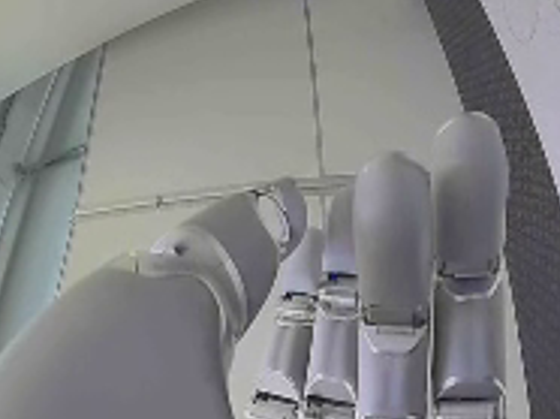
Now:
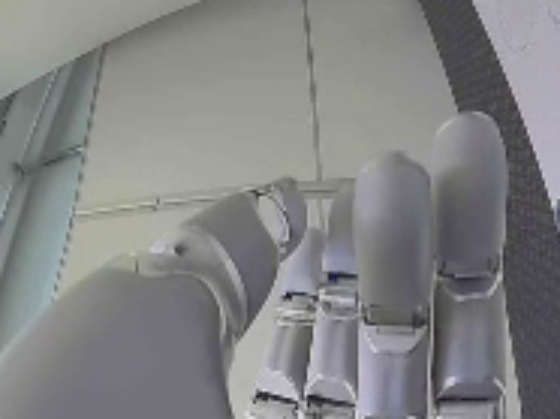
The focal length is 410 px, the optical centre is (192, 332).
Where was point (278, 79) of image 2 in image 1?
[279, 76]
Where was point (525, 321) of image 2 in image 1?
[532, 314]
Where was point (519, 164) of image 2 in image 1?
[525, 155]
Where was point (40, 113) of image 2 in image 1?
[41, 114]
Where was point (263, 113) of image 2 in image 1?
[265, 110]
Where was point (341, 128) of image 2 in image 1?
[343, 124]
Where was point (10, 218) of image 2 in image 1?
[12, 219]
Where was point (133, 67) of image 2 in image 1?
[134, 66]
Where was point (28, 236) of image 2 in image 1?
[30, 237]
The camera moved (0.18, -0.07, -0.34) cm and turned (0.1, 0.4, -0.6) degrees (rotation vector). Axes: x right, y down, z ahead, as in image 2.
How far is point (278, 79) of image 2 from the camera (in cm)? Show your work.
In image 1: (279, 76)
Lens distortion: too large to triangulate
Depth ≈ 122.6 cm
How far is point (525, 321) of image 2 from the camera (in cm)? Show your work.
In image 1: (532, 314)
Lens distortion: too large to triangulate
Depth ≈ 25.8 cm
